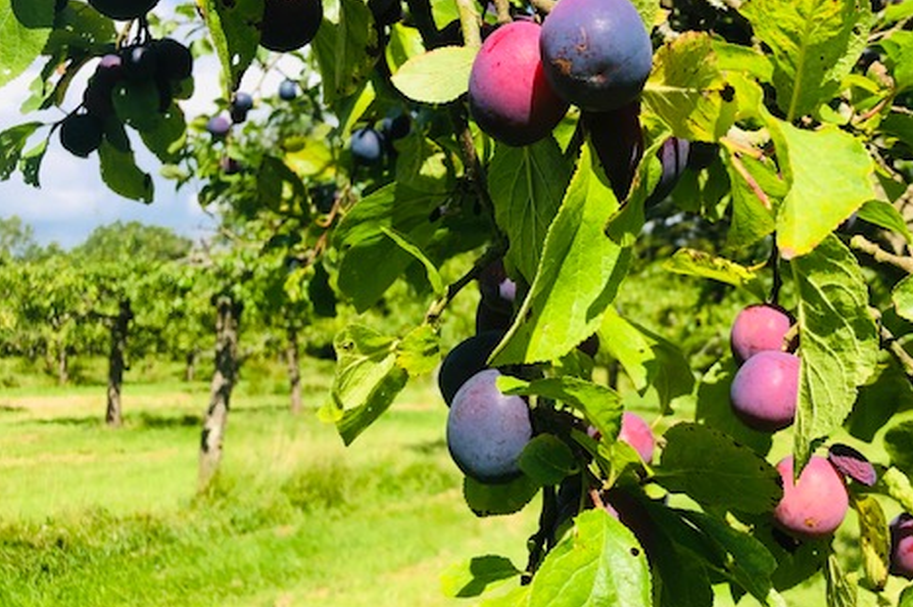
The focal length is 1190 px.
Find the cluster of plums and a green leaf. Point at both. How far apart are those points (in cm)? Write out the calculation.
Cluster of plums: at (128, 93), depth: about 71.3 cm
Green leaf: at (829, 339), depth: about 47.3 cm
Offset in the image plane: about 39.4 cm
Depth offset = 71.3 - 47.3 = 24.0 cm
Distance = sqrt(offset in the image plane^2 + depth offset^2) = sqrt(39.4^2 + 24.0^2) = 46.1 cm
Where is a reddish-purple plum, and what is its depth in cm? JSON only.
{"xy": [514, 87], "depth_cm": 43.8}
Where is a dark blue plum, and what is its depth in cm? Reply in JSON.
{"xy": [596, 49], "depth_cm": 40.8}
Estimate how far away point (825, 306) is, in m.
0.48
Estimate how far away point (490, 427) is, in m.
0.51
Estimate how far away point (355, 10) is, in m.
0.63
